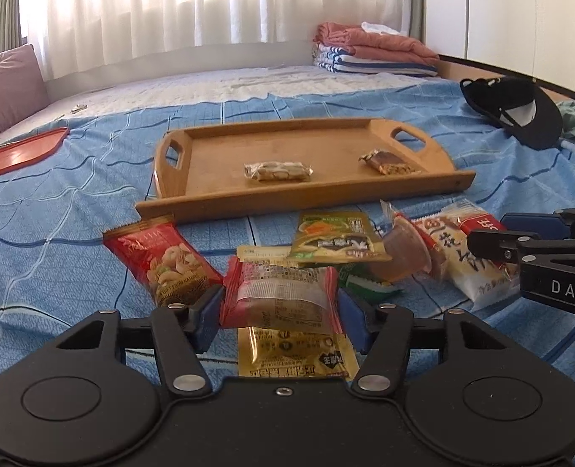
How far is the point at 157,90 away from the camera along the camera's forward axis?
1.02m

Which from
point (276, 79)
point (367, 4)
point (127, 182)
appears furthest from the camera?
point (367, 4)

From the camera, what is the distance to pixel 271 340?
168 millimetres

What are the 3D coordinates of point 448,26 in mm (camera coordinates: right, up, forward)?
(796, 998, 1145)

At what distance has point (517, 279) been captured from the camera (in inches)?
6.97

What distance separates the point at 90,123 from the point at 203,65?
3.280ft

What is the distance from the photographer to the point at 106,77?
1303mm

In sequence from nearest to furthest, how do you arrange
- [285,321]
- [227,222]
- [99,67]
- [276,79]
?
[285,321] < [227,222] < [276,79] < [99,67]

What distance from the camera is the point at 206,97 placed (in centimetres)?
82.2

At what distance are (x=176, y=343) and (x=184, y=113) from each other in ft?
2.10

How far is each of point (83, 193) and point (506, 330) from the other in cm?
42.3

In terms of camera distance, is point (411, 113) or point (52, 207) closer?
point (52, 207)

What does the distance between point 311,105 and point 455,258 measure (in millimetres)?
494

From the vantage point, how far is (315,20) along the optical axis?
142.2cm

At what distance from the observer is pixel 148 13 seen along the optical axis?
46.40 inches

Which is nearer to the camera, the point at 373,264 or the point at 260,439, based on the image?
the point at 260,439

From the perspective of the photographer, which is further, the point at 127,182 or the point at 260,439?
the point at 127,182

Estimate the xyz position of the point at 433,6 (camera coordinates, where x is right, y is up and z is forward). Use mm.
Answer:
(774, 1169, 1199)

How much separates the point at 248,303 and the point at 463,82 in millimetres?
783

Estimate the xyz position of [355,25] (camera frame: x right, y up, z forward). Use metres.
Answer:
(0.390, 1.172, 1.474)

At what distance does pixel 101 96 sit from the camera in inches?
42.54

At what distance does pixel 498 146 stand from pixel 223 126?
48.5 centimetres

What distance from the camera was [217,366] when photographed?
15.7cm
